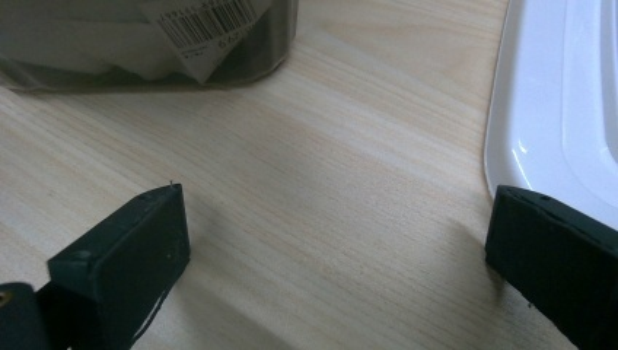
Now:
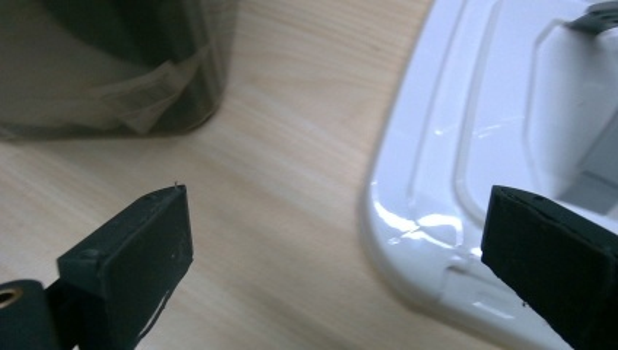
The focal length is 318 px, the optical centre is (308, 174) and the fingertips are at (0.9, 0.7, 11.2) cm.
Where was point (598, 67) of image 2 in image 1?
out of view
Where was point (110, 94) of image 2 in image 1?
[172, 12]
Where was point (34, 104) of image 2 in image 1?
[70, 31]
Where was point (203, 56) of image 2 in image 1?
out of view
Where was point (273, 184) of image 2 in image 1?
[367, 145]
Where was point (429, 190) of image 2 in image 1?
[583, 152]
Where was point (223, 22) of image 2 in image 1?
out of view
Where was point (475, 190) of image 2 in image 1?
out of view
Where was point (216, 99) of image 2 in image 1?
[289, 44]
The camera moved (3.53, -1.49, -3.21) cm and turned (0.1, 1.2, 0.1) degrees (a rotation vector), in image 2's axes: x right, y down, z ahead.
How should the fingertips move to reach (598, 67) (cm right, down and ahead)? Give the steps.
Same point in image 1: out of view, so can't triangulate
Depth ~ 17.3 cm
Right of the camera = (x - centre x) * depth / focal length = (598 - 308) * 17.3 / 318 = 15.8 cm
Down from the camera = (y - centre y) * depth / focal length = (67 - 174) * 17.3 / 318 = -5.8 cm
Offset = (right, down, depth) - fingertips = (15.8, -5.8, 17.3) - (0.9, 0.7, 11.2) = (14.9, -6.5, 6.1) cm
Would the fingertips close on that exact spot? no
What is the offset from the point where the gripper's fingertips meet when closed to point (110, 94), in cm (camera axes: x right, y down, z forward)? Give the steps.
Same point in image 1: (172, 12)
Lens distortion: small
Corrected for the turn = (172, 12) rotated by (-0.1, -1.2, -0.1) degrees = (164, 11)
Disparity in y = 11 - 94 = -83 px
Pixels from centre = 11 - 174 = -163 px
Depth = (focal length * move down - pixels from centre * move ahead) / disparity = (318 * (-1.49) - (-163) * (-3.21)) / (-83) = (-473.82 - 523.23) / (-83) = -997.05 / (-83) = 12.0 cm
Right of the camera ~ -7.6 cm
Down from the camera ~ -3.1 cm
Offset = (right, down, depth) - fingertips = (-7.6, -3.1, 12.0) - (0.9, 0.7, 11.2) = (-8.5, -3.8, 0.8) cm
Would the fingertips close on that exact spot? no
